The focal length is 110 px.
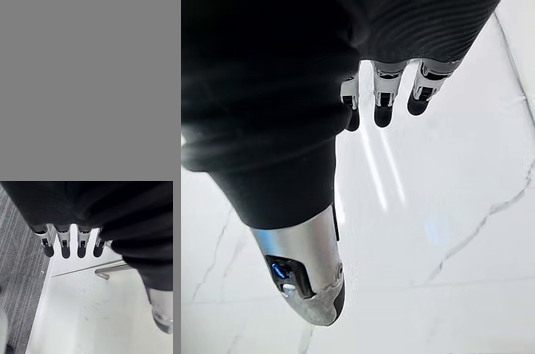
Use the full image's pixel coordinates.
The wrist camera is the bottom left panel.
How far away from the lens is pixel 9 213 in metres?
0.529

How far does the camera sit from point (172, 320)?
0.080 meters

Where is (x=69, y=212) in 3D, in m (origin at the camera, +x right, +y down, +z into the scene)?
(-0.011, -0.035, 0.069)

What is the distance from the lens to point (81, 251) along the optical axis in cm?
15.4

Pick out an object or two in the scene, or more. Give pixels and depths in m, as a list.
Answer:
- white cabinet door (98, 314): 0.176 m

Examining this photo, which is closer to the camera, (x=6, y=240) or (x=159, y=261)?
(x=159, y=261)

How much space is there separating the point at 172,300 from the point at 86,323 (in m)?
0.154

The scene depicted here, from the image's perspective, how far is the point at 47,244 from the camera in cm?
13.6

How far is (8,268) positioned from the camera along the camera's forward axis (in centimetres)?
50.9

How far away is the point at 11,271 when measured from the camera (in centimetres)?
51.4

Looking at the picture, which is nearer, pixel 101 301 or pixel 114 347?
pixel 114 347

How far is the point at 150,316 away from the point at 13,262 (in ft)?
1.956

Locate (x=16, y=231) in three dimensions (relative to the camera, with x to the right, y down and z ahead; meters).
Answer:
(-0.357, -0.183, 0.540)

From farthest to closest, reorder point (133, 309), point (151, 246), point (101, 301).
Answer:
1. point (101, 301)
2. point (133, 309)
3. point (151, 246)

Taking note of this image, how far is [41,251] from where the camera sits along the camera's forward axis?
0.602 m

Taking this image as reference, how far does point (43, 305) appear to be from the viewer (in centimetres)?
46.2

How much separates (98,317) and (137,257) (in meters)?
0.136

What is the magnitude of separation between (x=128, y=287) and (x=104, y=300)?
4.6 cm
